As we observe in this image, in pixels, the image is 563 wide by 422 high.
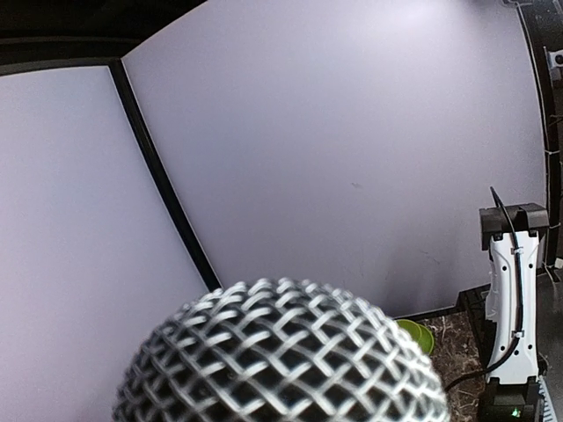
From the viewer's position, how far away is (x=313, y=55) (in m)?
0.600

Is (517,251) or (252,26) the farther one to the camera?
(252,26)

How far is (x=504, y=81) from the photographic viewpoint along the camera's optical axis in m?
0.495

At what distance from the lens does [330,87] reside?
621 millimetres

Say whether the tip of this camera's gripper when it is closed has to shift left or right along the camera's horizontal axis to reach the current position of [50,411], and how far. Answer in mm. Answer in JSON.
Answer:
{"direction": "left", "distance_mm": 411}

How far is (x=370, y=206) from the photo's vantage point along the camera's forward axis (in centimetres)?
71.0

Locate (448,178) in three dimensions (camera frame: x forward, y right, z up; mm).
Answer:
(626, 408, 80)

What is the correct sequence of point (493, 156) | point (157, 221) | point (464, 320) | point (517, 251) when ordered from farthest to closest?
point (157, 221)
point (464, 320)
point (493, 156)
point (517, 251)

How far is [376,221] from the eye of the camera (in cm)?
72.2

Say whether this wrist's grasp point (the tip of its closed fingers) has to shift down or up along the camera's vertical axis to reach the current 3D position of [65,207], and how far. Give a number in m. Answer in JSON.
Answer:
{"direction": "up", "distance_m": 0.063}

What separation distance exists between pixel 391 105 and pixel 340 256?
40.8 centimetres

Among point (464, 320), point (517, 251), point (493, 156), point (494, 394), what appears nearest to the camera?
point (494, 394)

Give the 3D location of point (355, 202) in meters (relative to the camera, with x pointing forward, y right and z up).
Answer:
(0.717, 0.198, 0.024)

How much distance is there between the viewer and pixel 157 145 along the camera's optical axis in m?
0.799

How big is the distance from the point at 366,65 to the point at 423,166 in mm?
262

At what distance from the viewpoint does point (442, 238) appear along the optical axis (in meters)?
0.688

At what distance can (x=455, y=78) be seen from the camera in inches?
20.91

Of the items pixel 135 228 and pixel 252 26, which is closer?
pixel 252 26

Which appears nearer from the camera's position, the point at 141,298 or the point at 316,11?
the point at 316,11

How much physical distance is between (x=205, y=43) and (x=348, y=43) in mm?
341

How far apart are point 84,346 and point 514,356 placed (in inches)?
27.72

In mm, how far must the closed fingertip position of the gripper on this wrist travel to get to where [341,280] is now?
765

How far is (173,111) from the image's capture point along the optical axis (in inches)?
29.25

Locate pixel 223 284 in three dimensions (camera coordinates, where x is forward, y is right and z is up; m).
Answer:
(0.948, -0.162, -0.232)

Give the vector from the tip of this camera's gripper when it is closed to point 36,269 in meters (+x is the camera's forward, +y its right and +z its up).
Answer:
(0.343, -0.446, -0.052)

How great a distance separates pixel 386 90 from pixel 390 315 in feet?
2.060

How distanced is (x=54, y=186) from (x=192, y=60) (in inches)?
17.44
